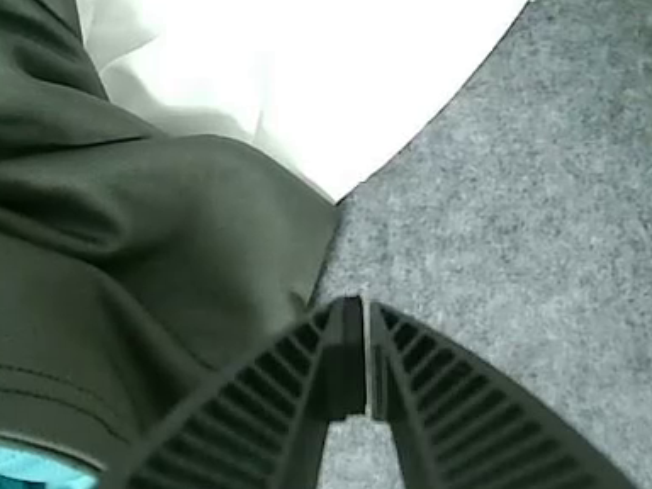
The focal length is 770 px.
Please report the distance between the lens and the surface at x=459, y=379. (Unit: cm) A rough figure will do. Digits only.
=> 11
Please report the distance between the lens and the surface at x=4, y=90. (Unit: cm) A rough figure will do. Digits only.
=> 20
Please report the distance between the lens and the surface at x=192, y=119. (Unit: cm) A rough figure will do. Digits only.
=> 23
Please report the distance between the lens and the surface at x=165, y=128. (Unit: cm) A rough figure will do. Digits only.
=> 23
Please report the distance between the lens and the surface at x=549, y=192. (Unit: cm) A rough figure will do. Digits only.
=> 24
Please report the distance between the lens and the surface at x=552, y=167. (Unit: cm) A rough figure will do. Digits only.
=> 23
